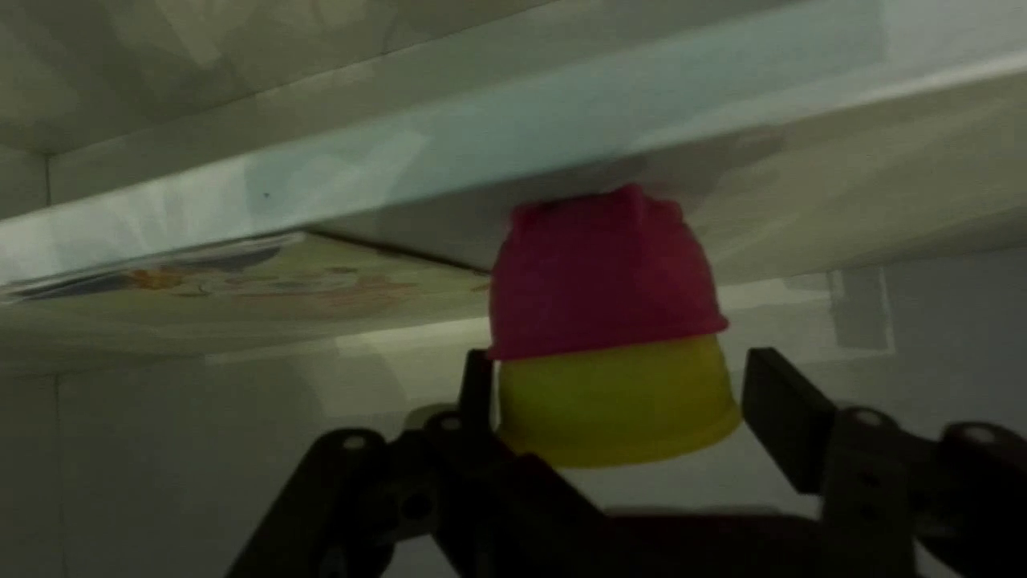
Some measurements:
how long the pink bowl at (606, 276) in real life
(1) 18.8 centimetres
(2) 35.6 centimetres
(3) 10.0 centimetres
(4) 5.3 centimetres
4
Let's figure out how wide the pink bowl at (606, 276) is.
(1) 2.0 centimetres
(2) 3.6 centimetres
2
What distance separates the yellow bowl at (617, 401) from the camera?
(1) 9.3 centimetres
(2) 13.1 centimetres
(3) 6.6 centimetres
2
How far apart are the pink bowl at (606, 276) and the yellow bowl at (617, 401) in real space, point to point (centimeters)?
2.8 centimetres
